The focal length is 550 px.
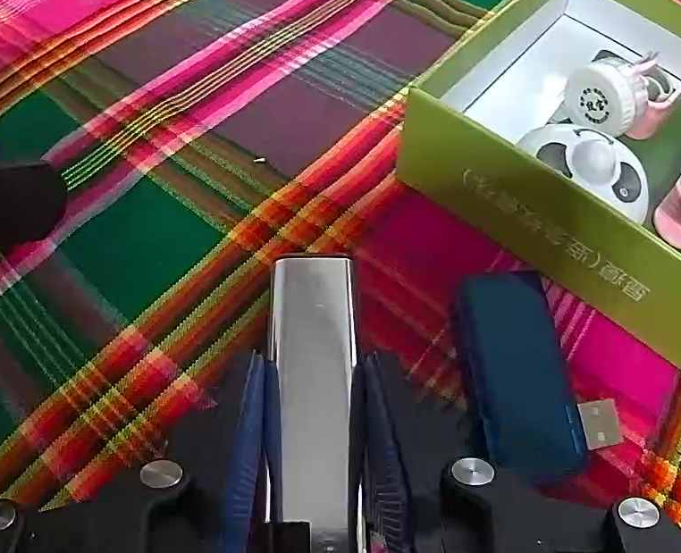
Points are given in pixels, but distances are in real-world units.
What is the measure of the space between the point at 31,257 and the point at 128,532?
10.8 cm

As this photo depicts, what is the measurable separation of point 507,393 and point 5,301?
0.440ft

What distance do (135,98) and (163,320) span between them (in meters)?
0.092

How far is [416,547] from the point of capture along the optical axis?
7.0cm

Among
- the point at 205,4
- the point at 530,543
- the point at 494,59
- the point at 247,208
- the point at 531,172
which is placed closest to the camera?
the point at 530,543

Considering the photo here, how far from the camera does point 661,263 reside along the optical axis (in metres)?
0.116

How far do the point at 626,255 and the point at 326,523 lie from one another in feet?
0.303

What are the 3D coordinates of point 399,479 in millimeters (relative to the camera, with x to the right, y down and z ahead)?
(9, 32, 81)

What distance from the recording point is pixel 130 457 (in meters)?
0.117

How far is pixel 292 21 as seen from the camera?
21.2cm

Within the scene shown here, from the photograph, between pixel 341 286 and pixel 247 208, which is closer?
pixel 341 286

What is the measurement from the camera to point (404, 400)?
0.332 feet

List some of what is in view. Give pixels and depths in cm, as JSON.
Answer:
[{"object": "shiny silver metal bar", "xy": [313, 372], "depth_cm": 12.0}, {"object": "pink-and-green plaid tablecloth", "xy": [151, 130], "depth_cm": 17.2}, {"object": "green box", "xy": [651, 297], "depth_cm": 12.5}, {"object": "plaid cloth", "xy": [96, 203], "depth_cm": 15.6}, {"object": "dark blue USB stick", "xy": [517, 372], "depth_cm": 11.7}]

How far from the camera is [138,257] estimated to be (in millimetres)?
146

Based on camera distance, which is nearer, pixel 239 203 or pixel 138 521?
pixel 138 521

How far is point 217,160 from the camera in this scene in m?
0.166

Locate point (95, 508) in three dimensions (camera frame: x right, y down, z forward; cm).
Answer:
(-3.5, 3.4, 6.9)

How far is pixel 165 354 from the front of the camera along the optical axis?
13.2cm
